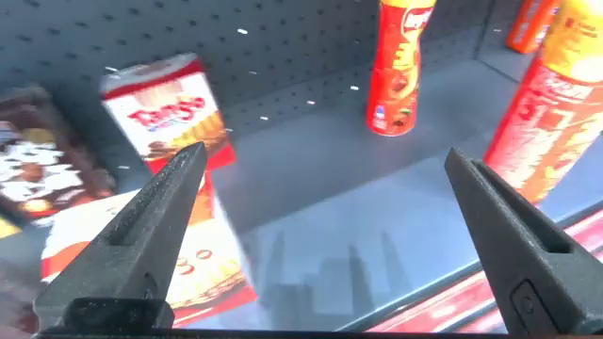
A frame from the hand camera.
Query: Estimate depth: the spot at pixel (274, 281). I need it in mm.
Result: 303 millimetres.
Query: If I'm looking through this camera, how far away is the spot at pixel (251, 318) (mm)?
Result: 280 millimetres.
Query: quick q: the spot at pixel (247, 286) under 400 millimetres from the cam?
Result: Yes.
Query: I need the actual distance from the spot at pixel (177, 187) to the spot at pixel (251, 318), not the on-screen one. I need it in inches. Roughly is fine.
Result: 9 inches.
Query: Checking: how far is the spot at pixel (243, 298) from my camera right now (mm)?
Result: 281 millimetres.
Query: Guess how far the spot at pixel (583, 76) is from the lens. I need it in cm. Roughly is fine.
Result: 21 centimetres.
